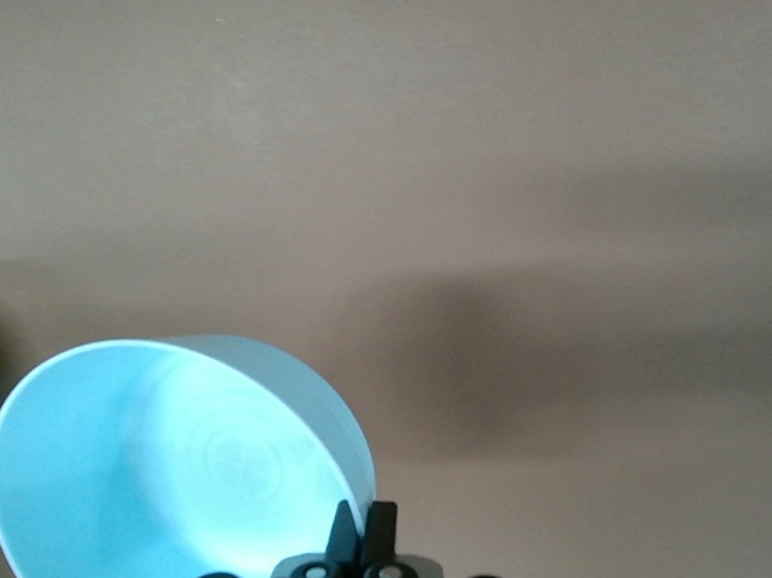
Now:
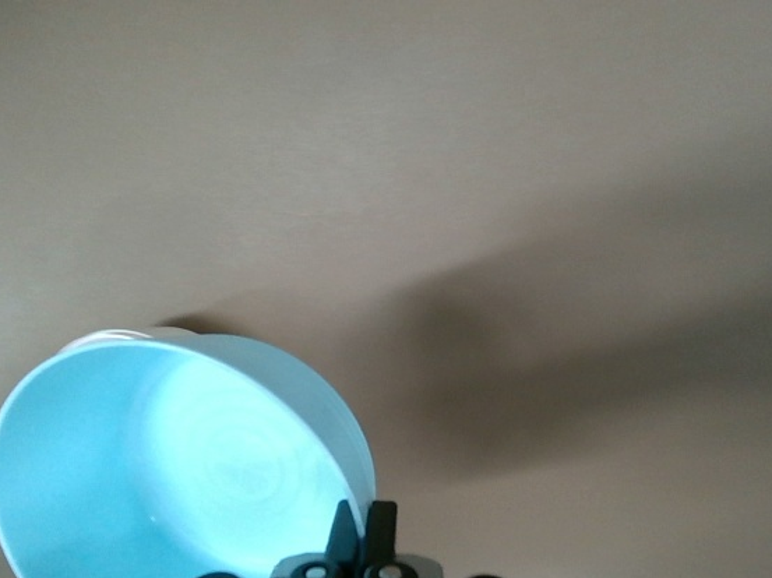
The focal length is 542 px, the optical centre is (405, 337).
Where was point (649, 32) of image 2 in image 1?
[297, 141]
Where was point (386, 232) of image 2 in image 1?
[93, 244]
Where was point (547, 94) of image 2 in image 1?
[221, 167]
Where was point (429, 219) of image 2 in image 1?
[128, 242]
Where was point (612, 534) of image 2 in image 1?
hidden
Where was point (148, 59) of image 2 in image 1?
out of view
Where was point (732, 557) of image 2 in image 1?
hidden
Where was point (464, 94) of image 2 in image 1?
[158, 149]
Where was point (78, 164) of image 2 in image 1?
out of view
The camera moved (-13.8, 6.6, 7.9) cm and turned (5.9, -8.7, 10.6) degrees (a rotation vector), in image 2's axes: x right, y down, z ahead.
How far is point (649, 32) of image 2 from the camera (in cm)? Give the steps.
In image 1: (297, 141)
Lens distortion: small
Corrected for the turn = (297, 141) rotated by (-5.9, 8.7, -10.6) degrees = (355, 220)
Shift in x = 355 - 649 = -294 px
Pixels from centre = 355 - 405 = -50 px
Depth = (focal length * move right - pixels from centre * move ahead) / shift = (542 * (-13.8) - (-50) * 7.9) / (-294) = (-7479.6 - (-395)) / (-294) = -7084.6 / (-294) = 24.1 cm
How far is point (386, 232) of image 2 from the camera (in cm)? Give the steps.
In image 1: (93, 244)
Lens distortion: small
Corrected for the turn = (93, 244) rotated by (-5.9, 8.7, -10.6) degrees = (190, 352)
Shift in x = 190 - 386 = -196 px
Pixels from centre = 190 - 405 = -215 px
Depth = (focal length * move right - pixels from centre * move ahead) / shift = (542 * (-13.8) - (-215) * 7.9) / (-196) = (-7479.6 - (-1698.5)) / (-196) = -5781.1 / (-196) = 29.5 cm
